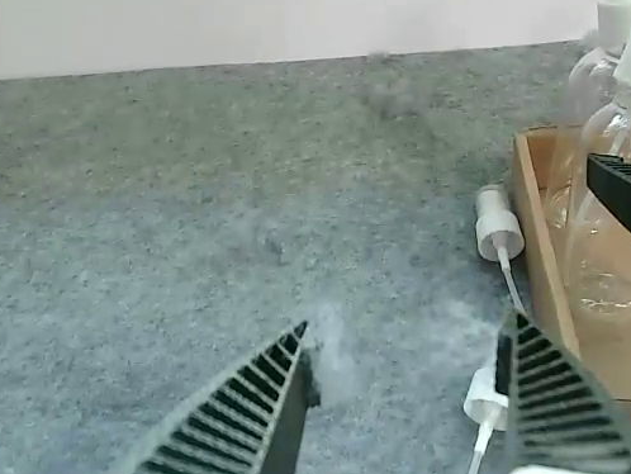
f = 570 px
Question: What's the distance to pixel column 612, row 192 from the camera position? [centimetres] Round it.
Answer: 20 cm

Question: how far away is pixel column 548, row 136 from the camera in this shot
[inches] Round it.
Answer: 12 in

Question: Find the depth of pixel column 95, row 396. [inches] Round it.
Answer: 11 in

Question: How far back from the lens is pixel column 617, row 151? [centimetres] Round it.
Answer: 23 cm

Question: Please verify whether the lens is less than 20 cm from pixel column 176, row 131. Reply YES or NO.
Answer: NO

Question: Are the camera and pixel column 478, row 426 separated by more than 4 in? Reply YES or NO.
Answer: YES

